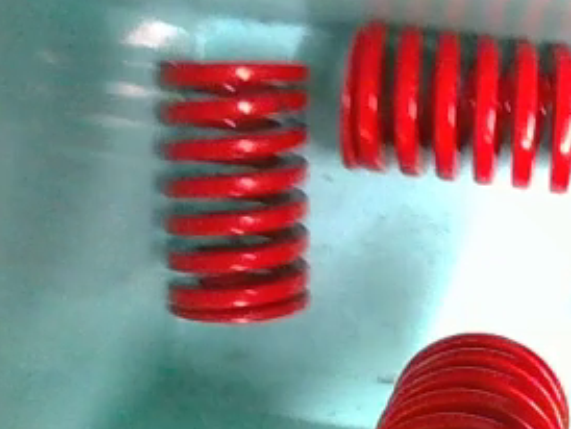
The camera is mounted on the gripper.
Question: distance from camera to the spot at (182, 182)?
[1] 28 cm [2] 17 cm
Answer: 2

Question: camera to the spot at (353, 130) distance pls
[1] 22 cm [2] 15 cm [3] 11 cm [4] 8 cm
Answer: 2

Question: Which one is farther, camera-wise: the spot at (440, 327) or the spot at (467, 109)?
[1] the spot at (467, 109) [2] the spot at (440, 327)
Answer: 2

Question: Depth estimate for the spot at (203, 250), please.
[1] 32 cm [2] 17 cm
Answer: 2

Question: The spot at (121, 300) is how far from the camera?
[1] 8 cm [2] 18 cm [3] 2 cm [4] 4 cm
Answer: 2

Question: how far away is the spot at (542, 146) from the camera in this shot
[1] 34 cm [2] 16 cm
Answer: 2

